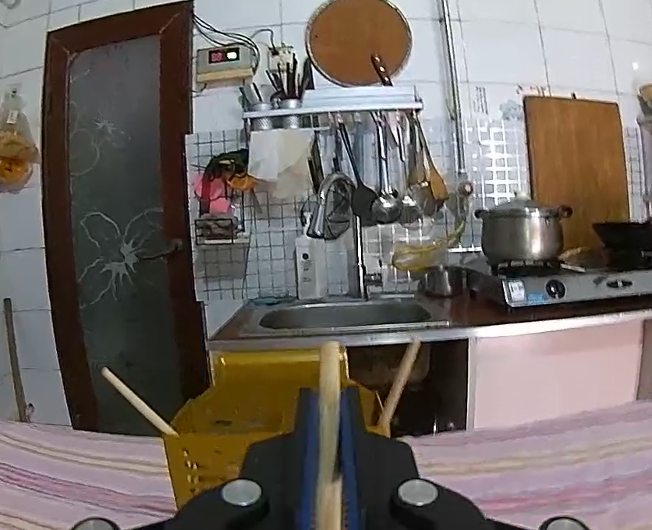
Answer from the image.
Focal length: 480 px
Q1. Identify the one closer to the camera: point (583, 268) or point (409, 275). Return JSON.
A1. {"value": "point (583, 268)"}

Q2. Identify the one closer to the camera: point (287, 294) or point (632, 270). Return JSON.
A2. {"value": "point (632, 270)"}

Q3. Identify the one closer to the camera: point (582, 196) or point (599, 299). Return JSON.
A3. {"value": "point (599, 299)"}

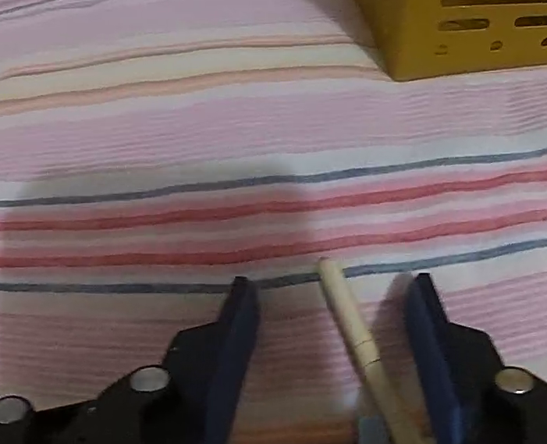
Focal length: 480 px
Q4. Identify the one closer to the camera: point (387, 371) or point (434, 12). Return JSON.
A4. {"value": "point (387, 371)"}

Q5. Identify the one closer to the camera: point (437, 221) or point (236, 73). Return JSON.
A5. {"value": "point (437, 221)"}

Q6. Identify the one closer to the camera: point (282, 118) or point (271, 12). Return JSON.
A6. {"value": "point (282, 118)"}

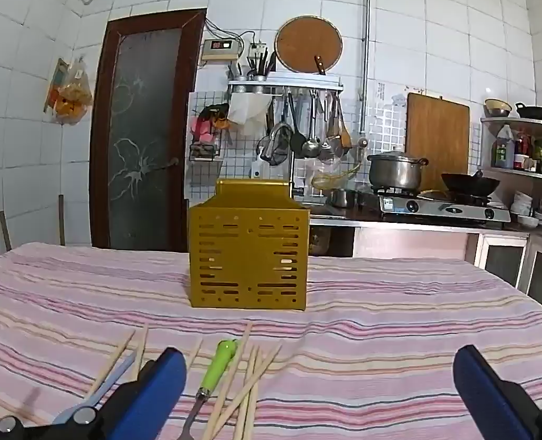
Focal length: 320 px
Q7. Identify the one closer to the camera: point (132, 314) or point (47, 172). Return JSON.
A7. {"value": "point (132, 314)"}

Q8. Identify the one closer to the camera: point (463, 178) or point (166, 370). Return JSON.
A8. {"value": "point (166, 370)"}

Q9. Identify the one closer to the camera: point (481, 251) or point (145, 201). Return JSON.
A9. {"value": "point (481, 251)"}

